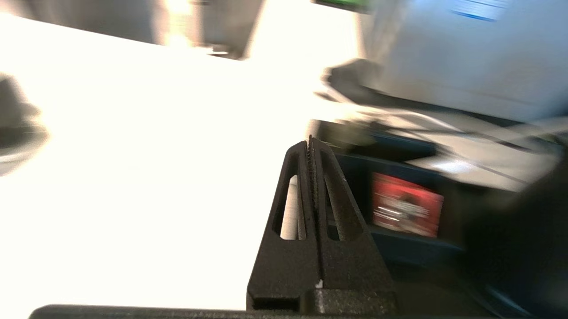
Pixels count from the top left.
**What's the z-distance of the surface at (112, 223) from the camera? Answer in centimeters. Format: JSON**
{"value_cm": 30.6}

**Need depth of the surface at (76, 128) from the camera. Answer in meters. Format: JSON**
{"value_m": 0.387}

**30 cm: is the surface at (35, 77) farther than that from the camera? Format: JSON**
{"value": true}

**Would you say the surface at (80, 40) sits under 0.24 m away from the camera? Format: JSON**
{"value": false}

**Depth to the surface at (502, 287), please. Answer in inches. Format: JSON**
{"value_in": 10.9}

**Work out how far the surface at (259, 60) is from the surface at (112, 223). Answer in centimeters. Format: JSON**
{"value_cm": 40.0}

